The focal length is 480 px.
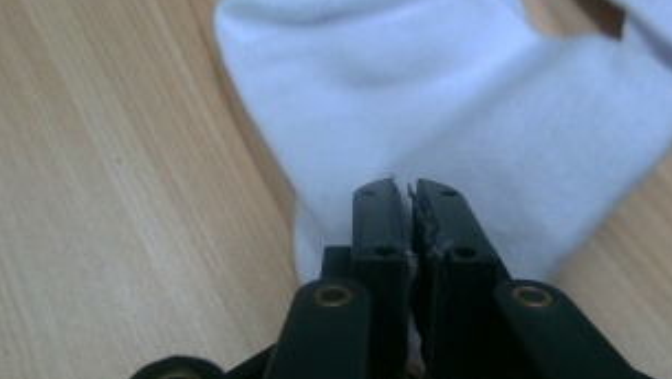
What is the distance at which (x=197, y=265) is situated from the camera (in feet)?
0.407

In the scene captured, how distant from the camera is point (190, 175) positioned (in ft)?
0.436

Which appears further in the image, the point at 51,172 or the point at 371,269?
the point at 51,172

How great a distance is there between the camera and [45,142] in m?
0.136

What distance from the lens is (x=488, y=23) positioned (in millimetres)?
134

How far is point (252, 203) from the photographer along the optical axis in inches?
5.11

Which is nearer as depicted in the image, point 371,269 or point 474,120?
point 371,269

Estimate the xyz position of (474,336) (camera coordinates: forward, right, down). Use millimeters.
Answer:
(76, 23, 24)

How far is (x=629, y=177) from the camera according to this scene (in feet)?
0.350

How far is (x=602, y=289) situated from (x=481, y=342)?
64 millimetres

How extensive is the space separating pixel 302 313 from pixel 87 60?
11.8 cm

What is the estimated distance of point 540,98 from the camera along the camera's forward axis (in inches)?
4.59

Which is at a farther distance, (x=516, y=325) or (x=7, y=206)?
(x=7, y=206)

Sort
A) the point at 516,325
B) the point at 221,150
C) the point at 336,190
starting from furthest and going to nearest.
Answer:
the point at 221,150 > the point at 336,190 > the point at 516,325

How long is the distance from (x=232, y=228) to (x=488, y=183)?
0.066 metres

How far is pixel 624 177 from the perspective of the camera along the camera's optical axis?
0.349ft

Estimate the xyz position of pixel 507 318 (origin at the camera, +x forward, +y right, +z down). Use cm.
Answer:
(6.6, 2.4, 1.8)

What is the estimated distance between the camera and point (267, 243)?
126 mm

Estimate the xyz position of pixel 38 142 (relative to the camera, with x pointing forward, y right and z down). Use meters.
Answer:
(0.136, -0.083, -0.013)

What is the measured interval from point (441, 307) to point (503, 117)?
59 millimetres

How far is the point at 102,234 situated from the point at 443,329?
9.4 centimetres

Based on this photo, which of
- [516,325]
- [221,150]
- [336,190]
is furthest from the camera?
[221,150]
